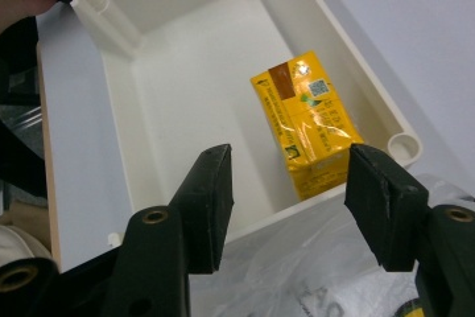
What's the end-to-end length of the yellow carton? -> I'd say 0.075 meters.
Estimate the yellow carton's real width, not how big it looks in the image. -> roughly 0.036 meters
Please tell me the depth of the yellow carton as seen from the camera. -> It's 0.143 meters away.
